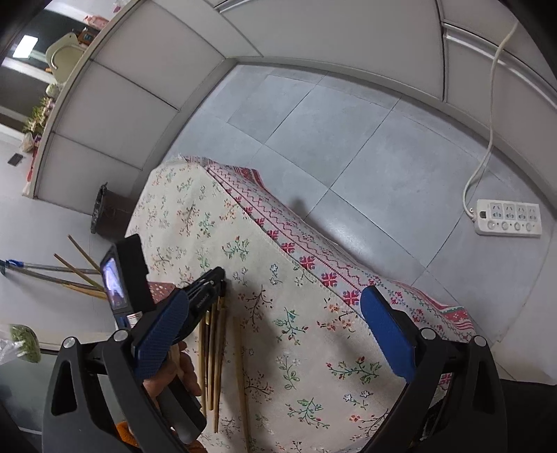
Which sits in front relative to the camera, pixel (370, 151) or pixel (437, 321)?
pixel (437, 321)
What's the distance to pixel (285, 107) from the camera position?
about 0.663 meters
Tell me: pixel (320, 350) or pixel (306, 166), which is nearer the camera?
pixel (320, 350)
